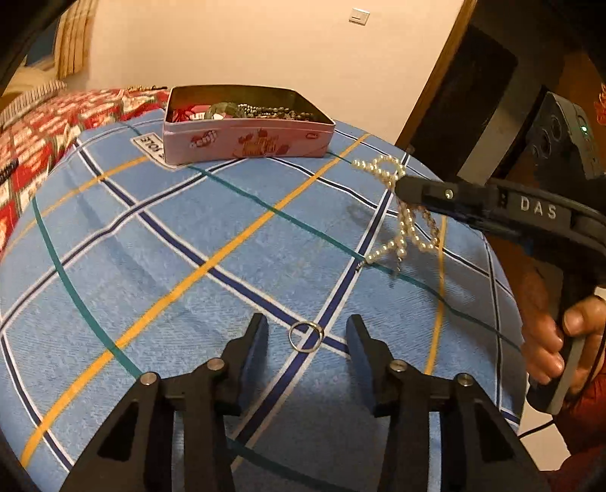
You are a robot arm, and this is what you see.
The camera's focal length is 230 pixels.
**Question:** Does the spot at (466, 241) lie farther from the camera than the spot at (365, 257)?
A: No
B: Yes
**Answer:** B

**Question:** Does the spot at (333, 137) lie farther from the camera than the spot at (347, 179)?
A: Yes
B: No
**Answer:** A

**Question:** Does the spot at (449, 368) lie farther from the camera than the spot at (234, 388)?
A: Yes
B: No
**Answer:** A

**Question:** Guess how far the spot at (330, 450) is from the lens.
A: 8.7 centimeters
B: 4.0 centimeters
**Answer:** A

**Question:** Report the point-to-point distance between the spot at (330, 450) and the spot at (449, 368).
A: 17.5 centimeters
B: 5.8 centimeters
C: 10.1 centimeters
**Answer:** C

